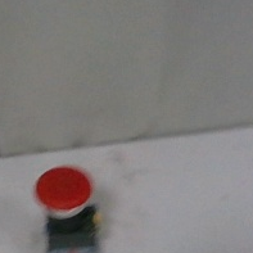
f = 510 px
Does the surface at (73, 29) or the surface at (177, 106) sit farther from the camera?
the surface at (177, 106)
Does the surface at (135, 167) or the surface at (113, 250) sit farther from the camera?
the surface at (135, 167)
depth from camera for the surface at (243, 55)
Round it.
16 inches
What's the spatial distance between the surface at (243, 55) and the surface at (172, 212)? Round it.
5 inches
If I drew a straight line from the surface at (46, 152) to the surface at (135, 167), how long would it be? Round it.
3 inches
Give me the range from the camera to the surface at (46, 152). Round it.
18 inches
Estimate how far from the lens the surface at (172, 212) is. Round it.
16 inches
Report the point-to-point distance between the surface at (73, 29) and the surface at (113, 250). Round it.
6 inches
